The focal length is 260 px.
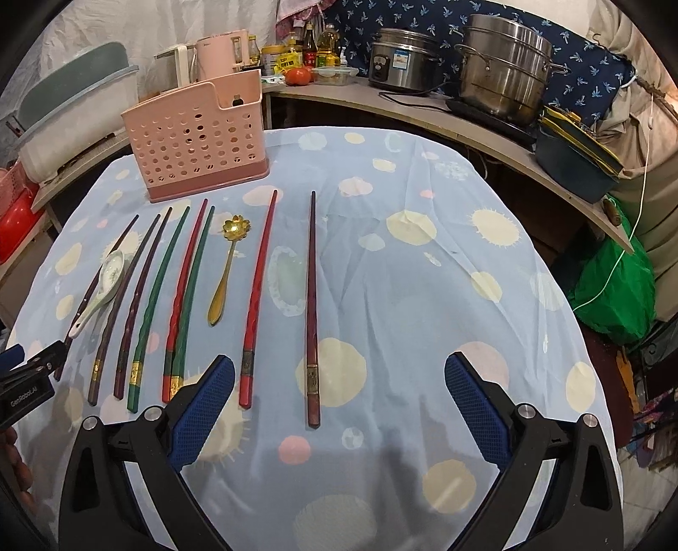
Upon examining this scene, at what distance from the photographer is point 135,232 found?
248mm

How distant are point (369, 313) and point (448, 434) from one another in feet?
0.34

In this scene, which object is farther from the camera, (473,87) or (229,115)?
(473,87)

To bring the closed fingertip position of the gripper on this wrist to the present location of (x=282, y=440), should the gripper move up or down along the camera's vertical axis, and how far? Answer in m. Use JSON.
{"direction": "down", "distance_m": 0.056}

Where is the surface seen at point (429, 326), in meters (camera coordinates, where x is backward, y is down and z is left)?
(-0.184, 0.031, -0.065)

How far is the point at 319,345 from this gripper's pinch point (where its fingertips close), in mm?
49

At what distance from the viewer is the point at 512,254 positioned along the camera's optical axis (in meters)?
0.23

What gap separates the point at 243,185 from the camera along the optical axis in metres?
0.30

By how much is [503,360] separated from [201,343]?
0.736 feet

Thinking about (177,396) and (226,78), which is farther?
(226,78)

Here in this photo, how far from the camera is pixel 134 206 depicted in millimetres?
285

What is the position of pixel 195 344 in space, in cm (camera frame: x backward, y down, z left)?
(-16.9, 4.4, 10.6)

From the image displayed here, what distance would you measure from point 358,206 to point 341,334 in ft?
0.50

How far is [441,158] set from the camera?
1.181 ft

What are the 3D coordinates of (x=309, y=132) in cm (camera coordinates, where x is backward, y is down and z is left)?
(-38.2, -25.4, 5.1)

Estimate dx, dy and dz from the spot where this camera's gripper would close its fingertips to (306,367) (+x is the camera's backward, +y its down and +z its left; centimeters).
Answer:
(-3.6, 1.7, 2.3)

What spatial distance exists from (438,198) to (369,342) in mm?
206

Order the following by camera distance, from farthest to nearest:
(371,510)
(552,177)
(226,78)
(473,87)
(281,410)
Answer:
1. (473,87)
2. (552,177)
3. (226,78)
4. (281,410)
5. (371,510)

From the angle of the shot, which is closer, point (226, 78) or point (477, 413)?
point (477, 413)

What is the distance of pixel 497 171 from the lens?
0.52 meters

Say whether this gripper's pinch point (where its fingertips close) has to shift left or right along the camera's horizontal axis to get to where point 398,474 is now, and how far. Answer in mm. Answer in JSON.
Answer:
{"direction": "right", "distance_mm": 33}

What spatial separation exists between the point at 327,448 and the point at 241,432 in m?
0.05

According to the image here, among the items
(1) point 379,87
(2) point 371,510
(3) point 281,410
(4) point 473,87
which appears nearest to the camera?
(2) point 371,510

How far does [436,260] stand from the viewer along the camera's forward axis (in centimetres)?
22.2

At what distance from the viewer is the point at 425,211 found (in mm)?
269

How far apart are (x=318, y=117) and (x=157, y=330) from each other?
855 millimetres

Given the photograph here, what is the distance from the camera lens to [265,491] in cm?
11.1
